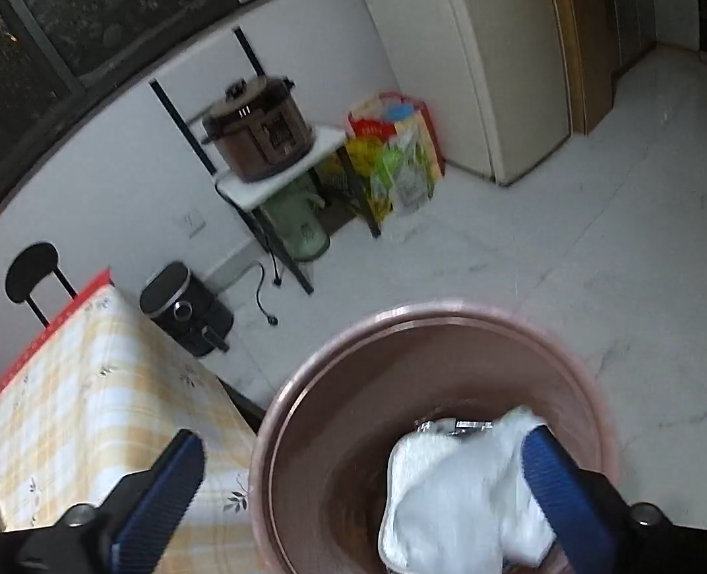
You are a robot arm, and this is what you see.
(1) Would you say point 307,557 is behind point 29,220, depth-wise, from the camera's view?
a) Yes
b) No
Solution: b) No
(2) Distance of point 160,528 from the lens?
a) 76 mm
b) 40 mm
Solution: a) 76 mm
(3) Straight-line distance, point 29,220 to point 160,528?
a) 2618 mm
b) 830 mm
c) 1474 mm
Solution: c) 1474 mm
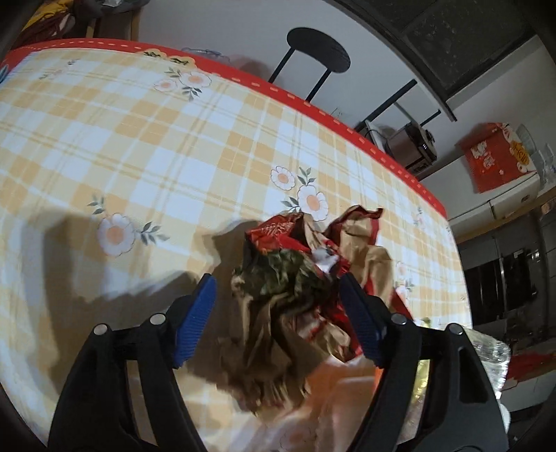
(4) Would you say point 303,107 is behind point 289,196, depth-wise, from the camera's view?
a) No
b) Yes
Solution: b) Yes
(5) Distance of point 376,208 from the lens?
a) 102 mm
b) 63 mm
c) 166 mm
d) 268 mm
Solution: d) 268 mm
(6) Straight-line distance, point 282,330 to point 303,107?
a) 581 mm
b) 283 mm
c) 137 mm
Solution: b) 283 mm
